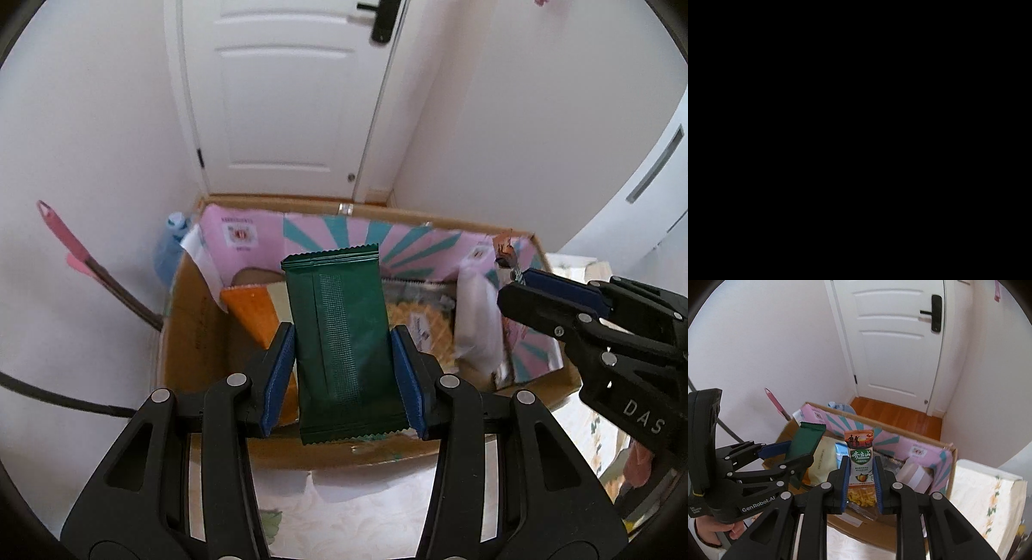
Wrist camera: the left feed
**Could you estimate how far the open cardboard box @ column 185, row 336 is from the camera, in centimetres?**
14 cm

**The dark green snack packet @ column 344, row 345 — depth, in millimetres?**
114 mm

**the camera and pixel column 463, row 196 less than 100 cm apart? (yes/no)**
yes

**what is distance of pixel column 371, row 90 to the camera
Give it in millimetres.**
833 mm

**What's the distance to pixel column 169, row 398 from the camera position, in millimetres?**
61 mm

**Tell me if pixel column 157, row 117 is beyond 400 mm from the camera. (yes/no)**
yes

